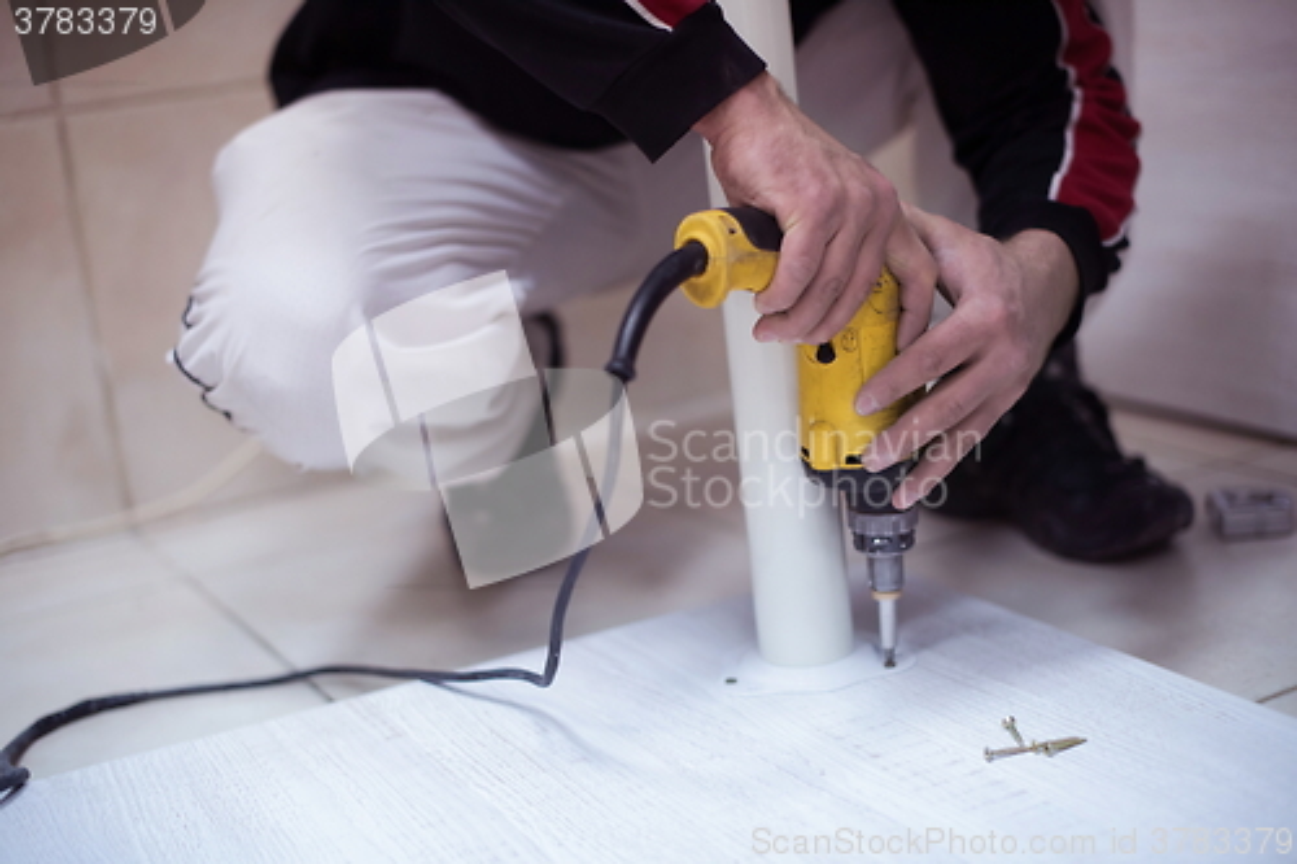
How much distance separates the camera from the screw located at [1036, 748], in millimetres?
1040 millimetres
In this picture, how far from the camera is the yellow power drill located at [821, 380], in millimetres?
1072 millimetres
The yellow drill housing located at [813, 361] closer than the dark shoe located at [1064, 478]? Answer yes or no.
yes
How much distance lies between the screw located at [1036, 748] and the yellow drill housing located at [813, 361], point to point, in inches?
9.9 inches
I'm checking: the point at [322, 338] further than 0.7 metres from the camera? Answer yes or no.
yes
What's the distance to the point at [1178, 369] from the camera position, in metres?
1.711 metres
